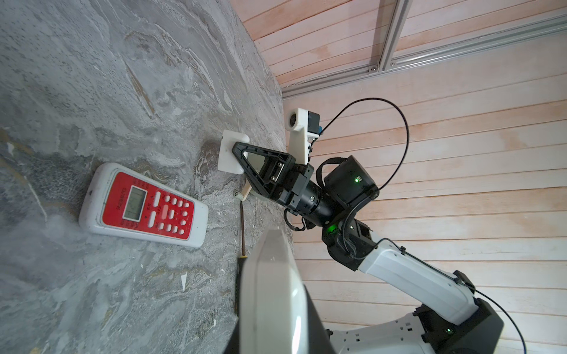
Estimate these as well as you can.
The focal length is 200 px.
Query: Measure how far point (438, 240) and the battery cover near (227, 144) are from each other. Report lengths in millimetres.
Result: about 774mm
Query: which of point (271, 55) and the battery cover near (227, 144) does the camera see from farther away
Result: point (271, 55)
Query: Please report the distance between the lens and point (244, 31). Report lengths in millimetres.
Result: about 482mm
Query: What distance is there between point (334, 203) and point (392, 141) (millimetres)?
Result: about 539mm
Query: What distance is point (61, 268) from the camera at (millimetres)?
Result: about 140mm
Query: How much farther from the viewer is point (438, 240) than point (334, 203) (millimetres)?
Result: about 339mm
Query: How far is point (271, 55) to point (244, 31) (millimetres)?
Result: about 165mm
